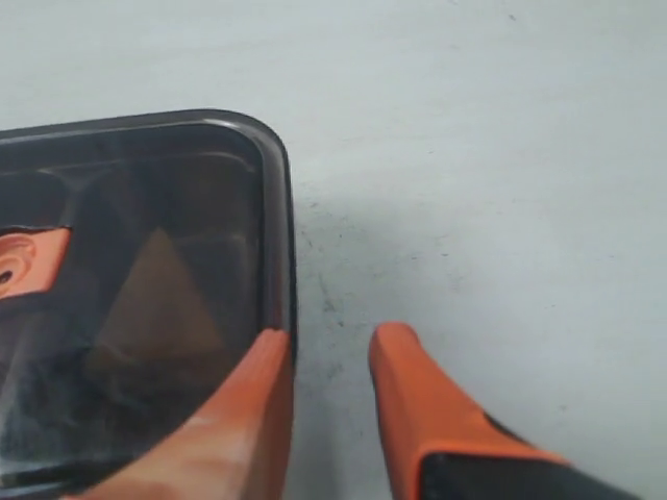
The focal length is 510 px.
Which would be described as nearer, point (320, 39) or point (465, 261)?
point (465, 261)

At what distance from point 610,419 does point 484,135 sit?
6.75 inches

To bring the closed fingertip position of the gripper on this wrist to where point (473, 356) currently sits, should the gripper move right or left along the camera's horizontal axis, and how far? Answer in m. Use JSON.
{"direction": "right", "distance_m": 0.060}

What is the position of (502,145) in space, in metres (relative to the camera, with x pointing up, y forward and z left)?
(0.049, 0.306, -0.103)

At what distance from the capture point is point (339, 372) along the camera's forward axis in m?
0.219

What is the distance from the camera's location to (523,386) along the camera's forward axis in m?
0.212

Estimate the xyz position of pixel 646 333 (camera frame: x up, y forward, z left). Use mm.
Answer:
(-47, 226, -138)

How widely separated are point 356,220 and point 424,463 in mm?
205

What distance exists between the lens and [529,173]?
0.291 meters

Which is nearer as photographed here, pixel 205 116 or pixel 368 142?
pixel 205 116

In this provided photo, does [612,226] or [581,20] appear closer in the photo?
[612,226]

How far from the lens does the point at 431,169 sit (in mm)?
295

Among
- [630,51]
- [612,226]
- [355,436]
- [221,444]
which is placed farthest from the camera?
[630,51]

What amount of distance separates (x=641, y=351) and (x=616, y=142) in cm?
13.8

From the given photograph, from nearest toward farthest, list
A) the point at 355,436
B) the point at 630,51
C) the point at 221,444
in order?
the point at 221,444 → the point at 355,436 → the point at 630,51

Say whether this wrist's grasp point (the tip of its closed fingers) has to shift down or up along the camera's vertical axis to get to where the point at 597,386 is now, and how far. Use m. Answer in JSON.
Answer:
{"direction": "down", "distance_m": 0.031}

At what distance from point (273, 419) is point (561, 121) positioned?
11.47 inches

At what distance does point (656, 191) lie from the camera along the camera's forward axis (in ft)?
0.914

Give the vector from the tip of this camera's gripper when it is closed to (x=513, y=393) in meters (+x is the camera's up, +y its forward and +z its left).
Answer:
(-0.034, 0.090, -0.073)

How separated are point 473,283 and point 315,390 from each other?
0.297ft

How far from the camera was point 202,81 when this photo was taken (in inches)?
14.16

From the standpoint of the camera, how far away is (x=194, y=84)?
358mm

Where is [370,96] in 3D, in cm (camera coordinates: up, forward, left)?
(8.7, 34.2, -2.7)

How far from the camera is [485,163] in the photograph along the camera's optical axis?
29.7 centimetres

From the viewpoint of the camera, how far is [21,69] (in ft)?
1.243

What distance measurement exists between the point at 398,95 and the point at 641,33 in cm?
20.1

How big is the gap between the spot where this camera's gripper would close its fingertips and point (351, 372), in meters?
0.102
